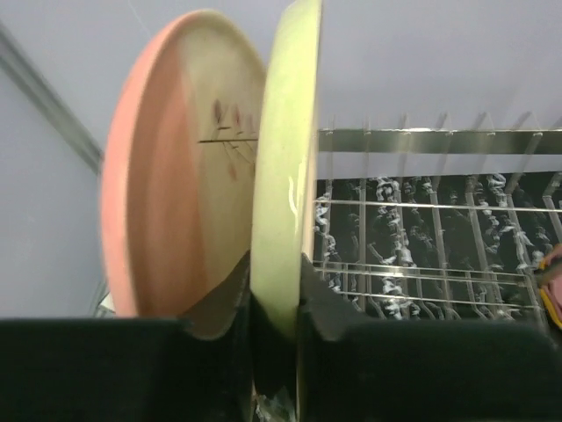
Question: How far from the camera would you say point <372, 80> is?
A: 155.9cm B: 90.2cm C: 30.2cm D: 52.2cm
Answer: D

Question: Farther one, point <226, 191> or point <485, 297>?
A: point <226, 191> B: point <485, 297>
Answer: B

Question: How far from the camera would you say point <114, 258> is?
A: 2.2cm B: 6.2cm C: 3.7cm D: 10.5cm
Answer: D

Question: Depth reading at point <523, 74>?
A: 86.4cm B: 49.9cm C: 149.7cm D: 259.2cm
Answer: B

